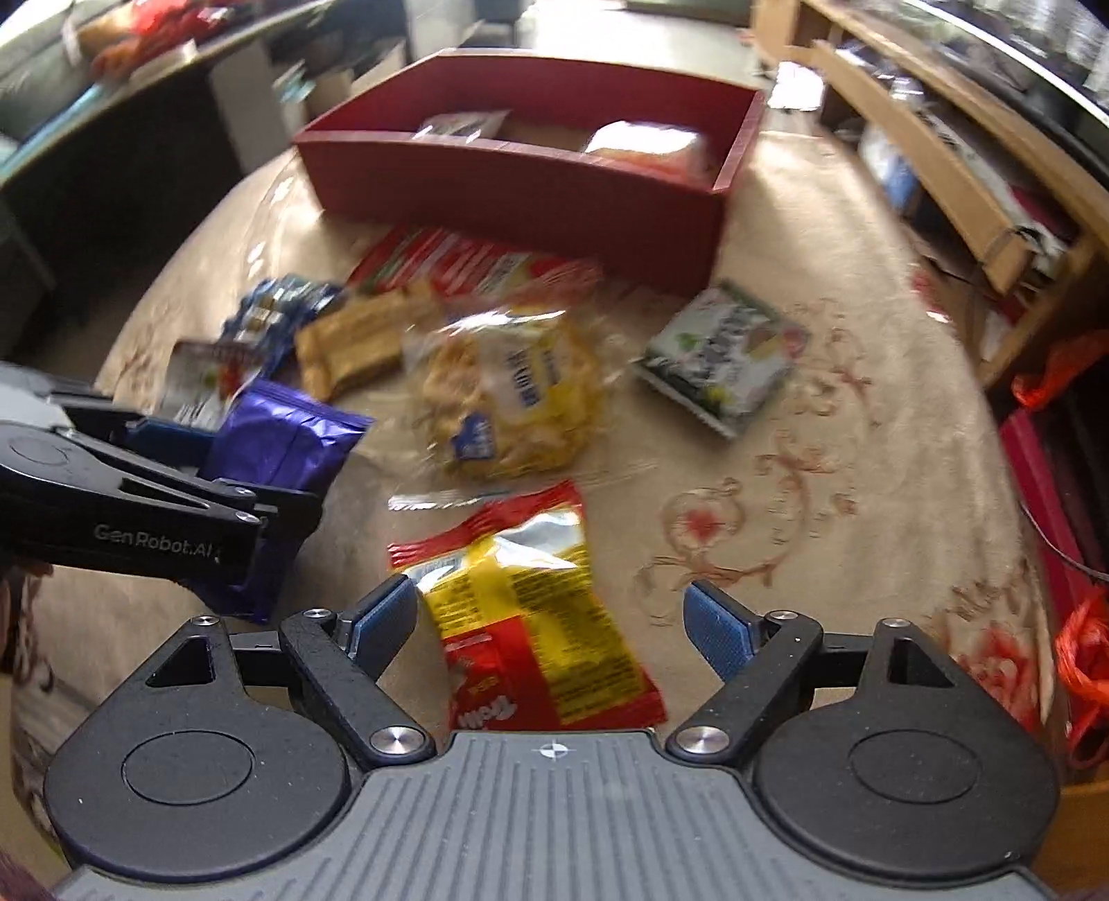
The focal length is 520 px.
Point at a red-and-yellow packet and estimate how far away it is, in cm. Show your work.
Position in the image: (534, 595)
Edges: (454, 674), (608, 614)
Size in the image = √((608 - 454)² + (674 - 614)²) = 165 px
True size ≈ 5.4 cm
Distance from the camera = focal length × true size / size in the image = 520 × 5.4 / 165 = 17.0 cm
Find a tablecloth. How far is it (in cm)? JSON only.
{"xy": [796, 443], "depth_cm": 21.6}
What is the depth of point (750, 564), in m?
0.19
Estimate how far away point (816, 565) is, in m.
0.19
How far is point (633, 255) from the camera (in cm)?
24.7
